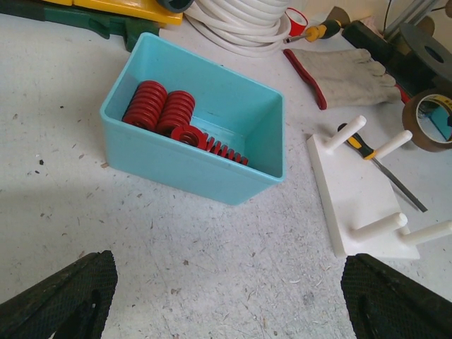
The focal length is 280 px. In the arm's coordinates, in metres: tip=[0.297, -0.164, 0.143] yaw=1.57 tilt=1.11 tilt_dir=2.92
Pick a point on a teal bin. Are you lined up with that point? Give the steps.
Teal bin: at (239, 111)
Where the gripper would land if lowered vertically: (158, 318)
Error right in the image ~ 0.048 m
Error up in the image ~ 0.194 m
Image right, in the arm's axes = (cos(yaw), sin(yaw)) = (cos(1.57), sin(1.57)) = (0.001, 1.000)
Image up, in the arm's axes = (-sin(yaw), cos(yaw)) = (-1.000, 0.001)
Move = error right * image right + error up * image up = 0.048 * (0.001, 1.000) + 0.194 * (-1.000, 0.001) = (-0.194, 0.048) m
Target = tip + move = (0.297, -0.164) + (-0.194, 0.048) = (0.103, -0.116) m
Length of the move = sqrt((-0.194)**2 + 0.048**2) = 0.200 m
Lined up (within 0.02 m)? 0.200 >= 0.02, so no
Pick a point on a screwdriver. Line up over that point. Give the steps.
Screwdriver: at (361, 147)
Where the gripper would land if lowered vertically: (158, 318)
Error right in the image ~ 0.238 m
Error up in the image ~ 0.217 m
Image right, in the arm's axes = (cos(yaw), sin(yaw)) = (cos(1.57), sin(1.57)) = (0.001, 1.000)
Image up, in the arm's axes = (-sin(yaw), cos(yaw)) = (-1.000, 0.001)
Move = error right * image right + error up * image up = 0.238 * (0.001, 1.000) + 0.217 * (-1.000, 0.001) = (-0.217, 0.238) m
Target = tip + move = (0.297, -0.164) + (-0.217, 0.238) = (0.080, 0.074) m
Length of the move = sqrt((-0.217)**2 + 0.238**2) = 0.322 m
Lined up to begin with (within 0.02 m)? 0.322 >= 0.02, so no
